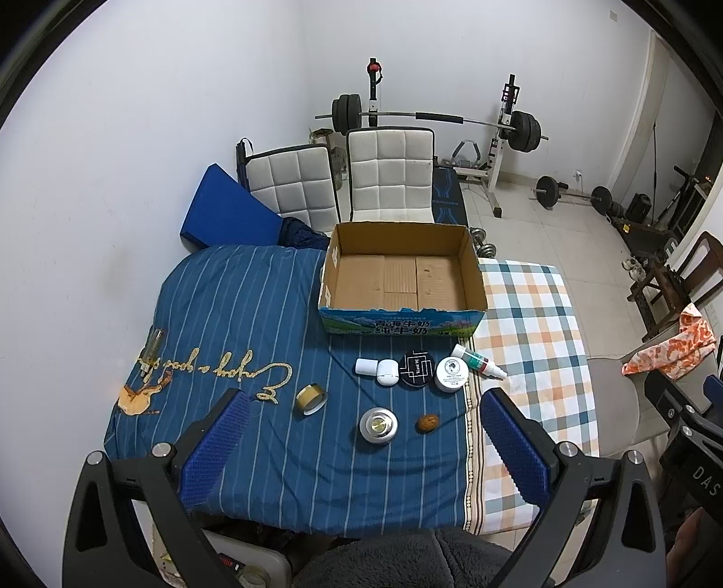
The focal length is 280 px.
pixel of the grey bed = Grey bed not found
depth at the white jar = 49cm
